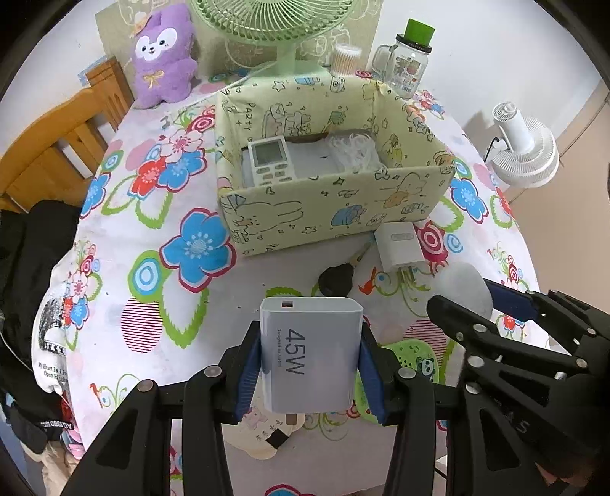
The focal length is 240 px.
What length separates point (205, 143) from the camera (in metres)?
0.276

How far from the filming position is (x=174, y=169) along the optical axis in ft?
0.841

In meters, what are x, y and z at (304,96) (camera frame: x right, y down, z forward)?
(-0.004, -0.187, 0.209)

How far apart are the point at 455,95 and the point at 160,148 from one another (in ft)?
2.598

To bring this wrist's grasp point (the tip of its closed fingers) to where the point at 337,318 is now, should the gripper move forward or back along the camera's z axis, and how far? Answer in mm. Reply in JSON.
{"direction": "back", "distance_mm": 32}

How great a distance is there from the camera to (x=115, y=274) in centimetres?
20.3

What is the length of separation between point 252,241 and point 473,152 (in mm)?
451

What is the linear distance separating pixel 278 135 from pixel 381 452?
1.206 feet

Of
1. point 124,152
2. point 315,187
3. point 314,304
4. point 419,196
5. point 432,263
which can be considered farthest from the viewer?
point 124,152

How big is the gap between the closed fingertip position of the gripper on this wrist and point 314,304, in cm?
3.1

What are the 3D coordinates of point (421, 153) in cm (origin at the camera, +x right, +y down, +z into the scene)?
(11.5, -11.3, 19.6)

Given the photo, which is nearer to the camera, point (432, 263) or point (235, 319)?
point (235, 319)

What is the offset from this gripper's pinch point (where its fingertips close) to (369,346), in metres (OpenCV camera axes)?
(0.027, 0.000, -0.036)

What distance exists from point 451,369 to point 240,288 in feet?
0.781

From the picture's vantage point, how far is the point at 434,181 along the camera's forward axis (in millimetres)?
167

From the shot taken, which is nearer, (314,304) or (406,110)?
(314,304)

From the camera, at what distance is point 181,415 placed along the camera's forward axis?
2.42 inches

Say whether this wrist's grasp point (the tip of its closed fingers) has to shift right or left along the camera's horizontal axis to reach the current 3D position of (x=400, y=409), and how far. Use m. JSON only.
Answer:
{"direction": "right", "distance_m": 0.030}

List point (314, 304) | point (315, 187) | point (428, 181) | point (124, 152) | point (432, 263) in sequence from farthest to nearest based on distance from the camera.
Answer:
point (124, 152), point (432, 263), point (428, 181), point (315, 187), point (314, 304)

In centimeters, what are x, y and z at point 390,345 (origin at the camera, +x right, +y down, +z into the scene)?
(7.8, 7.4, 20.1)

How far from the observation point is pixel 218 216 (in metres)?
0.237

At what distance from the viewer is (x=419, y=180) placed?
161 mm

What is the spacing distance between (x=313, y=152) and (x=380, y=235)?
13.7cm

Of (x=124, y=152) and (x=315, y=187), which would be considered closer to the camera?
(x=315, y=187)

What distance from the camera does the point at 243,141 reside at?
24.3 cm

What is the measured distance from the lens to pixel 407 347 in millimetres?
200

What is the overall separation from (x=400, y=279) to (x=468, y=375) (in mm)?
169
